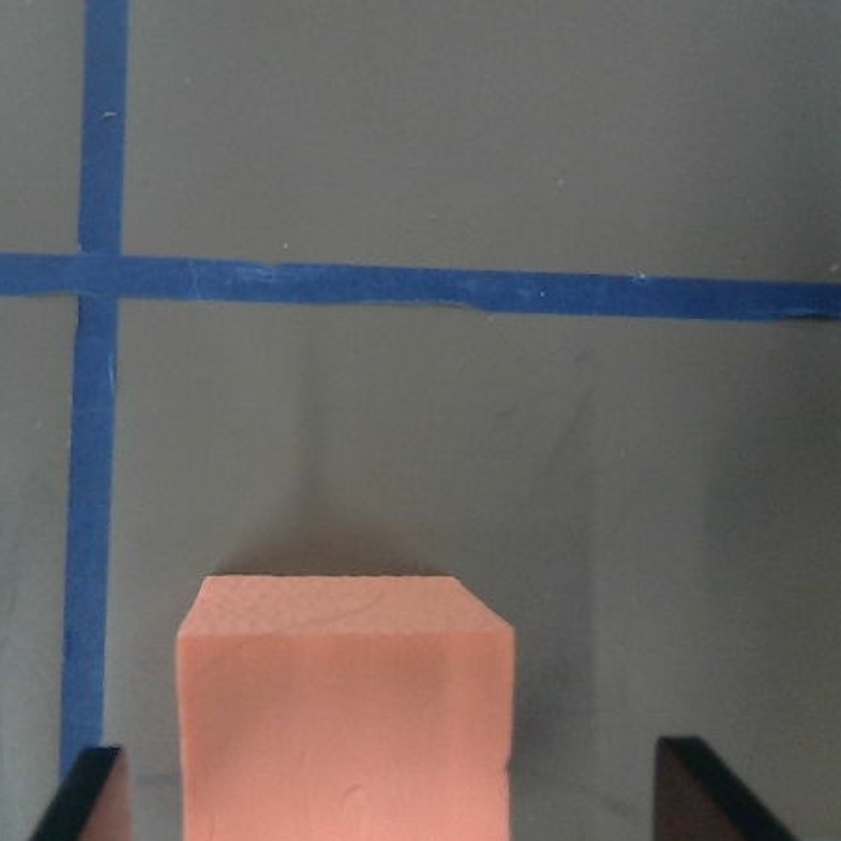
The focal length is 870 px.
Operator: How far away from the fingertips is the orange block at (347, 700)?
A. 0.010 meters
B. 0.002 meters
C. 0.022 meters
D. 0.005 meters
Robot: C
